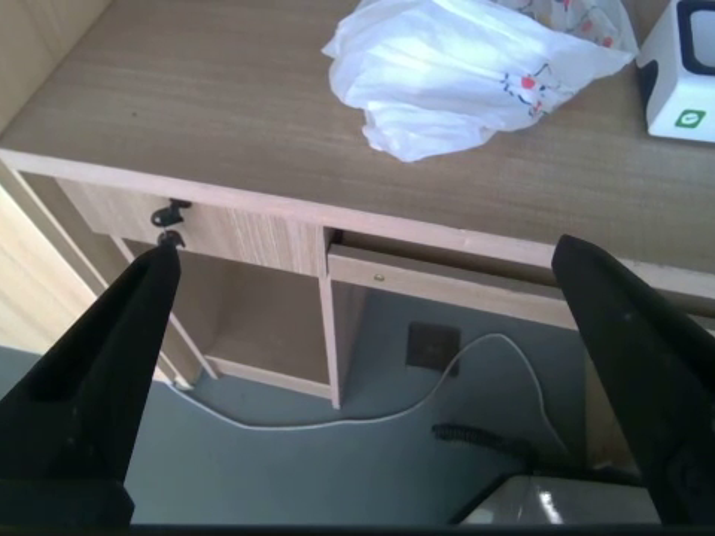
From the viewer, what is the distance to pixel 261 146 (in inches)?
17.67

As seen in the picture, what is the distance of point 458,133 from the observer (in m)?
0.362

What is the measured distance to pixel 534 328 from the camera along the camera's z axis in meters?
1.159

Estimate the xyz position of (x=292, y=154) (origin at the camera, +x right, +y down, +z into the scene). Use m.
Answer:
(-0.060, -0.104, 0.446)

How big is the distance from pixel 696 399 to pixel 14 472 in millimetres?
108

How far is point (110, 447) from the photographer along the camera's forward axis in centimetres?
8.9

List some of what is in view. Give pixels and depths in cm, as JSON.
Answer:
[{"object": "bag", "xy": [468, 75], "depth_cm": 38.3}]

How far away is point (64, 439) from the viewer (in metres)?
0.072

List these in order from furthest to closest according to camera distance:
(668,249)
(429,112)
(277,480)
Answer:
(277,480) → (668,249) → (429,112)

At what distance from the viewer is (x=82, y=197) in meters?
0.509

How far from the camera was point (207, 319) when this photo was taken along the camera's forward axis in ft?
3.084

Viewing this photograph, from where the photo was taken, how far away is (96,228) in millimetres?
566

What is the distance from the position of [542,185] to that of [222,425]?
2.756 ft

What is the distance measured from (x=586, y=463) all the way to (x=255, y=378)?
0.695 m

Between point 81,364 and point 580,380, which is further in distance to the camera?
point 580,380

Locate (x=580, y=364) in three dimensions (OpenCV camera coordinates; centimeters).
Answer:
(49.2, 21.5, 111.6)

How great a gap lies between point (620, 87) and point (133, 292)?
0.542 metres

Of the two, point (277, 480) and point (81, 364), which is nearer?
point (81, 364)
